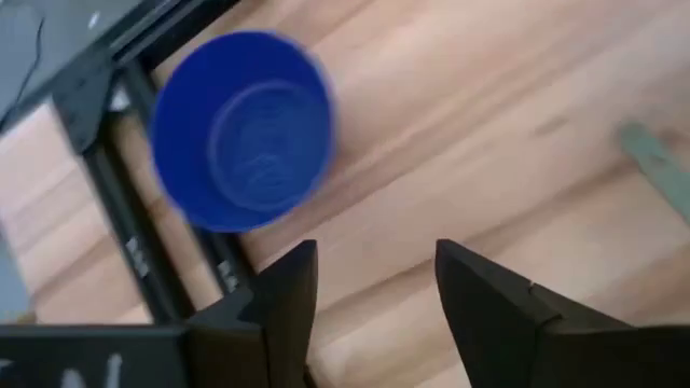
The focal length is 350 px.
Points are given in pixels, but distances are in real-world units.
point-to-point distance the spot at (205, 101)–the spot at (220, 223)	87 millimeters.
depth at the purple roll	Purple roll not found.
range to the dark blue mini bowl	245 millimeters.
